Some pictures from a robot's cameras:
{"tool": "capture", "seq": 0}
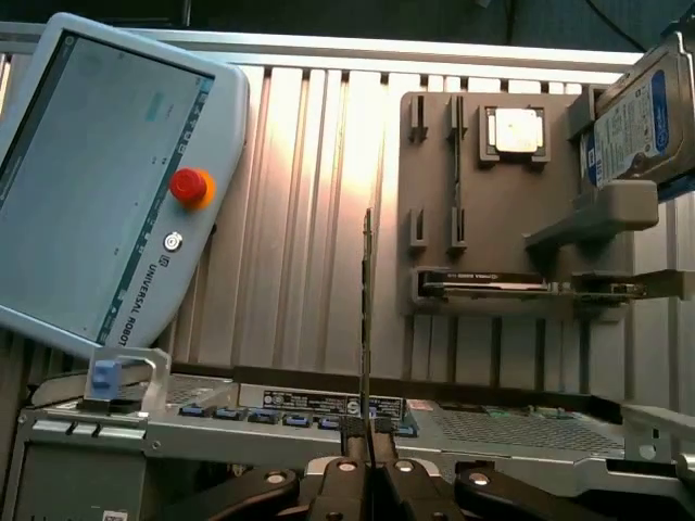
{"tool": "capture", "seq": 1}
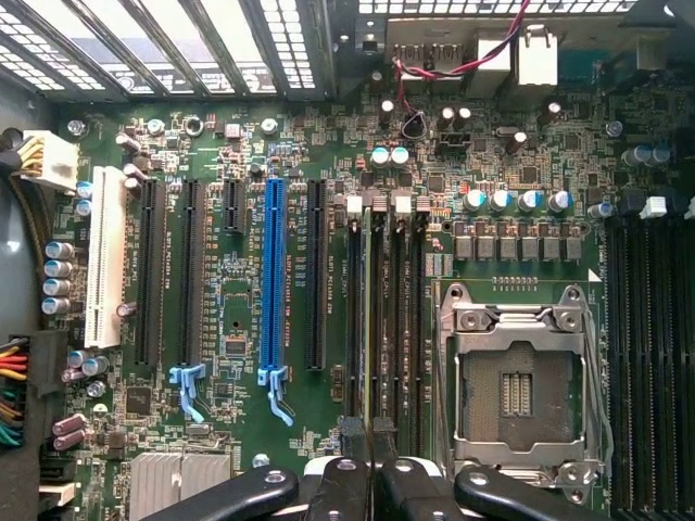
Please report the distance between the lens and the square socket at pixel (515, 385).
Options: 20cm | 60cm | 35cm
20cm

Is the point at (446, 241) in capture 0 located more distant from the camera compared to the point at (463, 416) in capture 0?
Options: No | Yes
Yes

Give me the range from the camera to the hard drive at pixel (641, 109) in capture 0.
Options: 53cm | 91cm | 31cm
31cm

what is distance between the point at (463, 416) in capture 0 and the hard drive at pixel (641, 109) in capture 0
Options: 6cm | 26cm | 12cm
26cm

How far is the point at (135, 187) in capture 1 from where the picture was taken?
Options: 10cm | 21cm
21cm

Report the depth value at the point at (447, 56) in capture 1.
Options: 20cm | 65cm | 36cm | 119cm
20cm

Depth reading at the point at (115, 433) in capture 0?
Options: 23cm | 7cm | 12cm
23cm

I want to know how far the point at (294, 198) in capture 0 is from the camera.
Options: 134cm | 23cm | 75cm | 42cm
42cm

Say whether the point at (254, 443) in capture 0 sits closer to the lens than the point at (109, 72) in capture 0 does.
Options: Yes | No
Yes

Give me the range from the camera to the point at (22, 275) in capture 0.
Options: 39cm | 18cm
39cm

